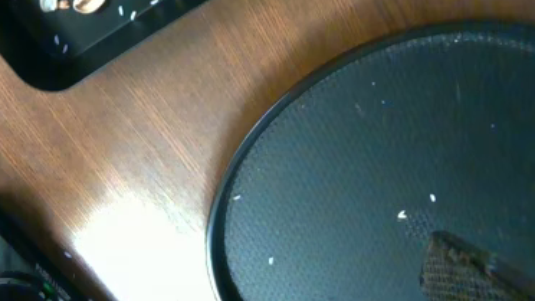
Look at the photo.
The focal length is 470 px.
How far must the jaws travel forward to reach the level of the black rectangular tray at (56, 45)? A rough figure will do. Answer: 24 cm ahead.
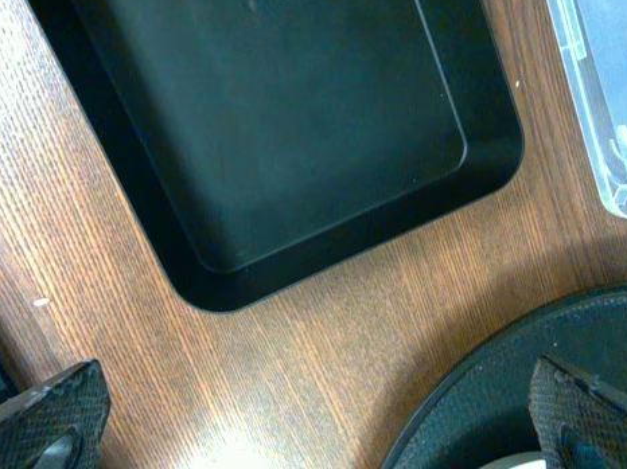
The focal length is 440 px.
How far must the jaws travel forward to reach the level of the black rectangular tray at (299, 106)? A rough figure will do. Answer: 17 cm ahead.
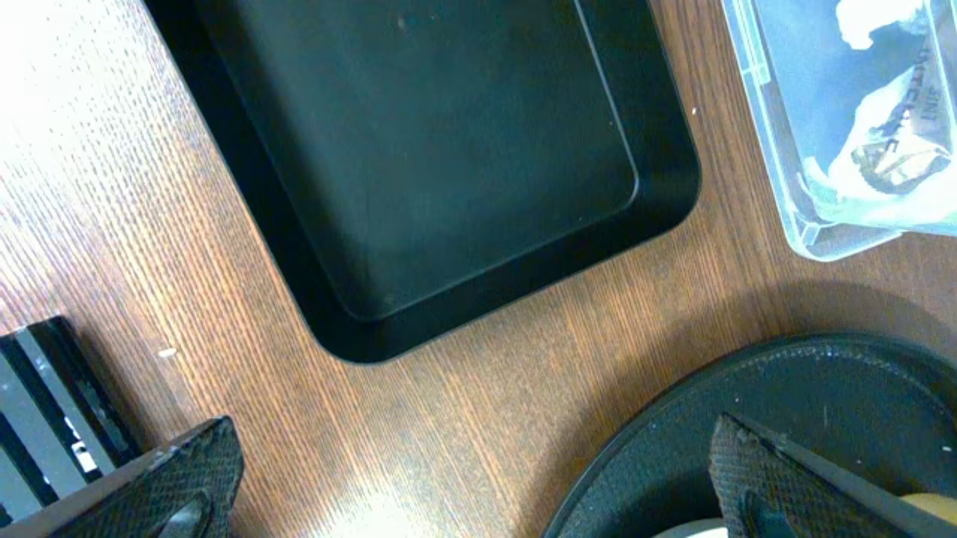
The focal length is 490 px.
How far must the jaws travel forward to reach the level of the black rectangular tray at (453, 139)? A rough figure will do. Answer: 17 cm ahead.
